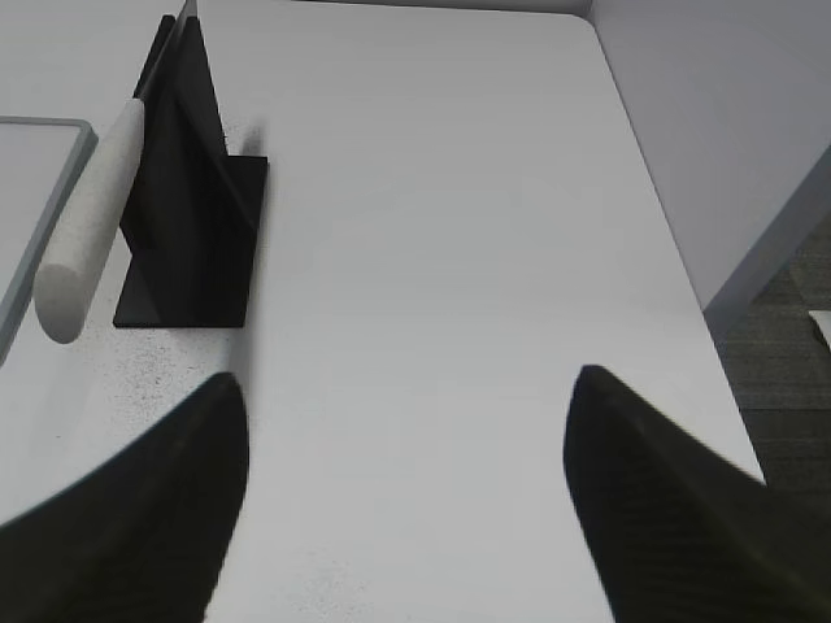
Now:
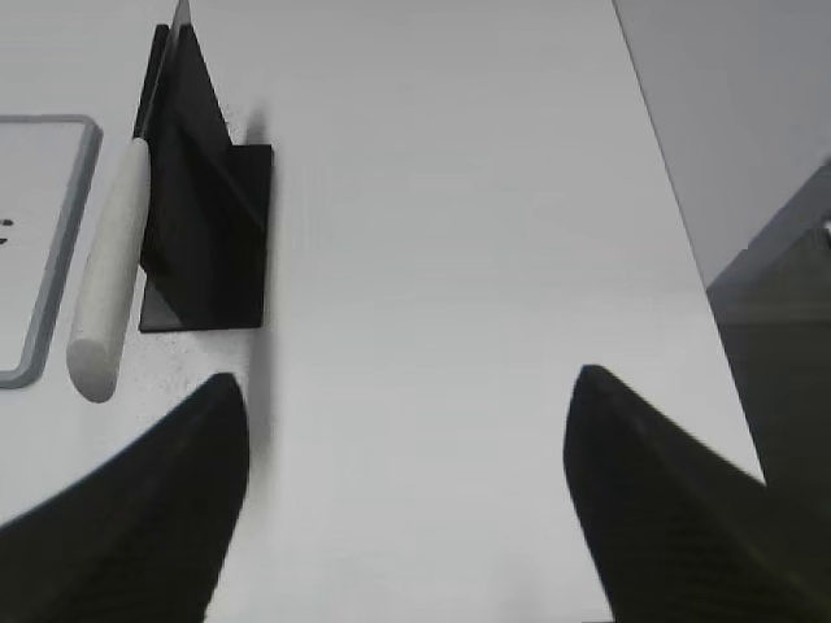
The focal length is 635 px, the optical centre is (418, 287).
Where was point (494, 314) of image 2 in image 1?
[487, 324]
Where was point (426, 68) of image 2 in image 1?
[424, 101]
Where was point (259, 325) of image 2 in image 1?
[241, 325]
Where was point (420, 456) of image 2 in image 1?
[405, 462]
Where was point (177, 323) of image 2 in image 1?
[154, 319]
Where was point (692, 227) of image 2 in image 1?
[687, 251]
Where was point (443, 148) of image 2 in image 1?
[439, 171]
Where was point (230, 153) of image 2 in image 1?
[225, 156]
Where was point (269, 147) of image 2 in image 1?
[264, 159]
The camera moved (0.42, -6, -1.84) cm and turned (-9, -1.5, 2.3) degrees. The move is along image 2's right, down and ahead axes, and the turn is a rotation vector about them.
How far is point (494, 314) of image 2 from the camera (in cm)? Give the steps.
In image 1: (487, 324)
Lens distortion: small
Corrected for the turn = (487, 324) rotated by (9, 1.5, -2.3) degrees = (504, 221)
Parallax in y = 221 − 314 = -93 px
Pixels from centre = 221 − 287 = -66 px
Depth = (focal length × move down − pixels from centre × move ahead) / parallax = (635 × (-6) − (-66) × (-1.84)) / (-93) = (-3810 − 121.44) / (-93) = -3931.44 / (-93) = 42.3 cm
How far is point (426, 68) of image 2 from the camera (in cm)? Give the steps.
In image 1: (424, 101)
Lens distortion: small
Corrected for the turn = (424, 101) rotated by (9, 1.5, -2.3) degrees = (432, -14)
Parallax in y = -14 − 68 = -82 px
Pixels from centre = -14 − 287 = -301 px
Depth = (focal length × move down − pixels from centre × move ahead) / parallax = (635 × (-6) − (-301) × (-1.84)) / (-82) = (-3810 − 553.84) / (-82) = -4363.84 / (-82) = 53.2 cm
